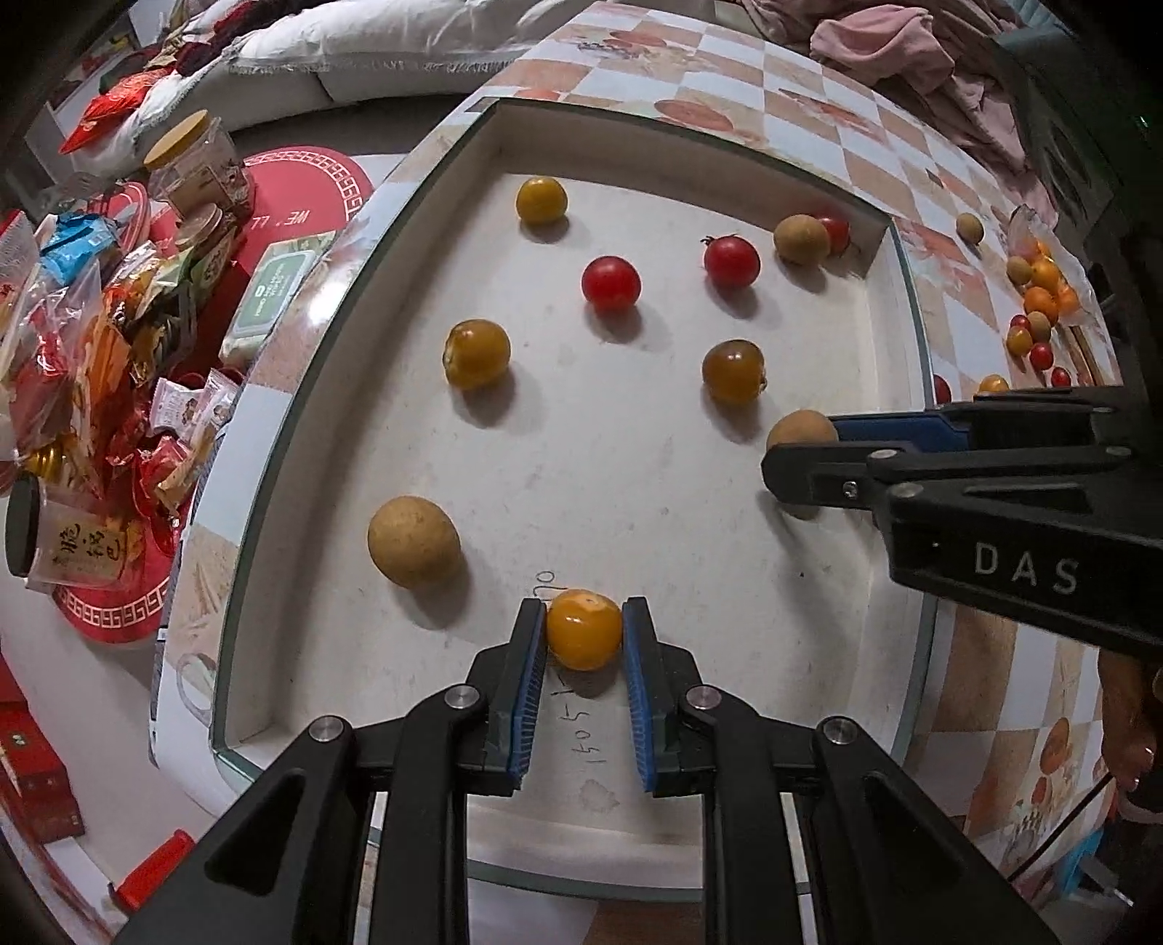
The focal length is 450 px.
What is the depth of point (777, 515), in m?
0.145
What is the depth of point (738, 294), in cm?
16.8
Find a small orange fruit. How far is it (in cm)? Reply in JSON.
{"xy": [583, 631], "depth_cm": 11.5}
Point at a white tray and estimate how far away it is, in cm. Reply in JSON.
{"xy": [900, 348], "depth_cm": 15.2}
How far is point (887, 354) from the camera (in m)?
0.161
